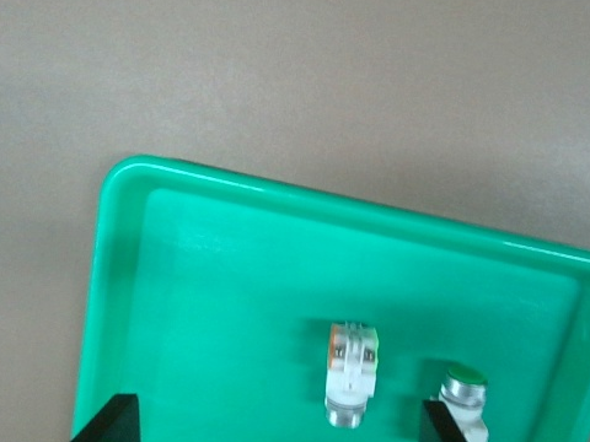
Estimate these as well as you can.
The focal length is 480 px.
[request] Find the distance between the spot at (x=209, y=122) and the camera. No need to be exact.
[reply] approximately 308 mm
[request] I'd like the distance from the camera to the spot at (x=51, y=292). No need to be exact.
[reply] approximately 333 mm
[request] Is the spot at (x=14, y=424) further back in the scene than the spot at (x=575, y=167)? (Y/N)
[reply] Y
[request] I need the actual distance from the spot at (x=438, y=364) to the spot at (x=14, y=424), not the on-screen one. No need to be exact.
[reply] approximately 315 mm
